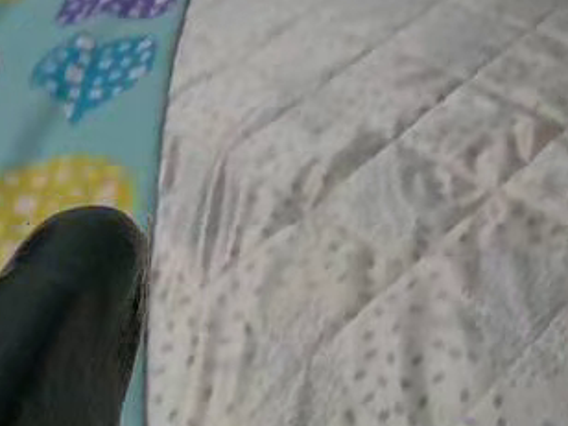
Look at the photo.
* **depth reading for point x=244, y=266:** 524 mm.
* **point x=166, y=284 to point x=415, y=270 straight line:** 170 mm.
* **point x=386, y=345 camera distance:** 465 mm.
* **range to point x=563, y=231:** 504 mm.
* **camera range to point x=166, y=284:** 522 mm.
* **estimated 3D distance, point x=244, y=266 to point x=386, y=345:** 117 mm.
* **straight-line distance point x=391, y=262 to point x=292, y=233:** 77 mm.
